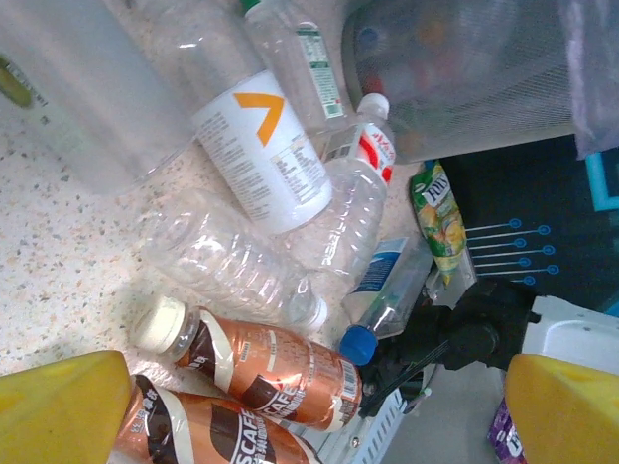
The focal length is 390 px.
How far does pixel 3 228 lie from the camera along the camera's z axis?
186mm

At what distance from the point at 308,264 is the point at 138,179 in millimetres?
147

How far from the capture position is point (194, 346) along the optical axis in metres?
0.22

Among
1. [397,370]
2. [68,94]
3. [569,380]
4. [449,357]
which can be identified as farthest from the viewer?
[397,370]

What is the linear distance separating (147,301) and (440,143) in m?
0.35

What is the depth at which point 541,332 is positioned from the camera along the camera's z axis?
319 mm

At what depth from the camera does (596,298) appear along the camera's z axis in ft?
2.00

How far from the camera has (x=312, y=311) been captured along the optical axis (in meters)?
0.30

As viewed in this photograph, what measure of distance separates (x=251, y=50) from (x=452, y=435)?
557 mm

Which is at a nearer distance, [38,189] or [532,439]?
[532,439]

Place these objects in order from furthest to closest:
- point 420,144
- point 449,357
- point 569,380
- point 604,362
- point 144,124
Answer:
1. point 420,144
2. point 449,357
3. point 604,362
4. point 144,124
5. point 569,380

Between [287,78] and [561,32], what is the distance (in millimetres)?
226

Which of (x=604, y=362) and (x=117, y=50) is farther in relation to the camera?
(x=604, y=362)

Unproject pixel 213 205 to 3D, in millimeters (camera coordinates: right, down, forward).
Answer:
(-53, -15, 215)

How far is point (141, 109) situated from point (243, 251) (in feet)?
0.30

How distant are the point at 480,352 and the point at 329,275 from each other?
159 mm

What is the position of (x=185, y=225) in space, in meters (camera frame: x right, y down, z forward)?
(-0.068, -0.004, 0.213)

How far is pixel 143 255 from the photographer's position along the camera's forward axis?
0.783ft

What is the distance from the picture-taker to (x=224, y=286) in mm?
226

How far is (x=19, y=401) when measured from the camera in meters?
0.07

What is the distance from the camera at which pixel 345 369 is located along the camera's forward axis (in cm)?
27.8

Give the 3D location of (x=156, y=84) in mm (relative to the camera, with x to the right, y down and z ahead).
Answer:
(-78, -75, 197)

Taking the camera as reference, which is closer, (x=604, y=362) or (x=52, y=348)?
(x=52, y=348)
